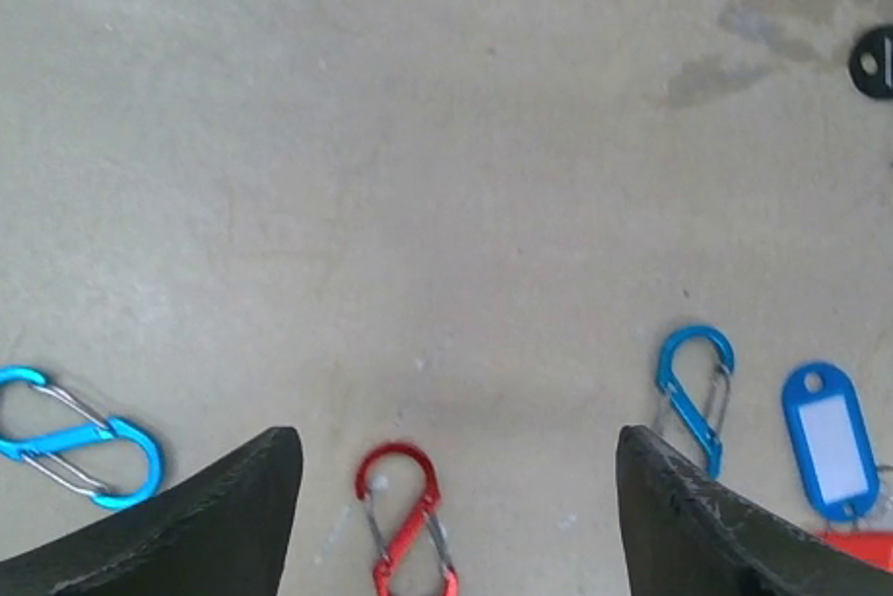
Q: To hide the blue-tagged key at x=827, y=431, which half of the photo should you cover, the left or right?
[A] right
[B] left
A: [A] right
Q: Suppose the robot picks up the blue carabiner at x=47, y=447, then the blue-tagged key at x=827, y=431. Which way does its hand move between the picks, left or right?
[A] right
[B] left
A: [A] right
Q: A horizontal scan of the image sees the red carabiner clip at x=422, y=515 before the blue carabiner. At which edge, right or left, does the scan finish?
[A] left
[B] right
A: [A] left
